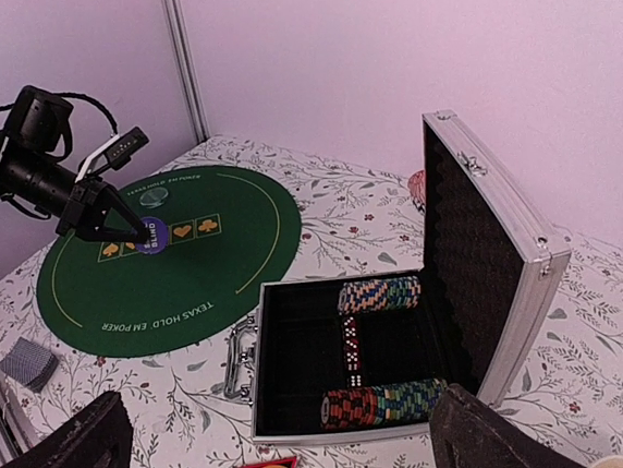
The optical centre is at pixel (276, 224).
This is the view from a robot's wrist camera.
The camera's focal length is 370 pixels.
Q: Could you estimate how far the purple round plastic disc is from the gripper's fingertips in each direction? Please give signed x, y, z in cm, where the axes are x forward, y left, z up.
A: (34.5, 14.3, 4.0)
